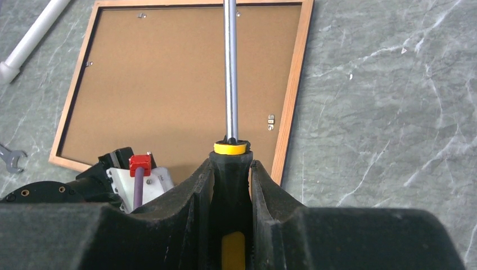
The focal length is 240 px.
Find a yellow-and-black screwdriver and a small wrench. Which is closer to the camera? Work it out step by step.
Yellow-and-black screwdriver: at (229, 67), depth: about 11.8 cm
Small wrench: at (8, 157), depth: about 51.0 cm
Compare the depths: 11.8 < 51.0
Answer: yellow-and-black screwdriver
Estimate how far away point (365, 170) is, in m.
0.31
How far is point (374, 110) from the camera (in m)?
0.32
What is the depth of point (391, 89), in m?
0.32
